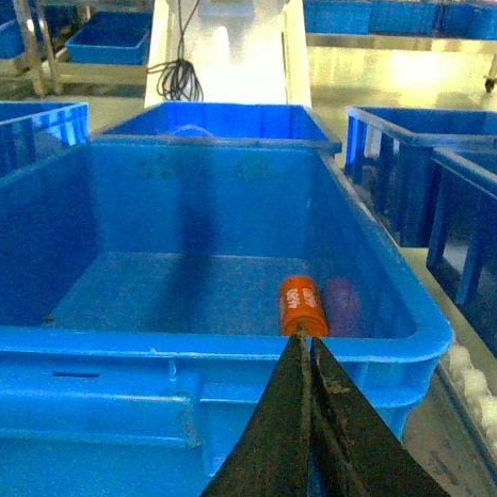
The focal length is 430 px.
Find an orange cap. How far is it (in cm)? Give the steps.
Pixel: (301, 303)
Edges: (279, 307), (321, 305)
Size in the image = √((321 - 279)² + (307 - 305)²) = 42 px
Real size ≈ 4.3 cm
Distance from the camera = focal length × real size / size in the image = 430 × 4.3 / 42 = 44.0 cm
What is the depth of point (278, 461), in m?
0.065
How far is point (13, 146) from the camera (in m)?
0.718
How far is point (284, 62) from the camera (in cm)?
121.1
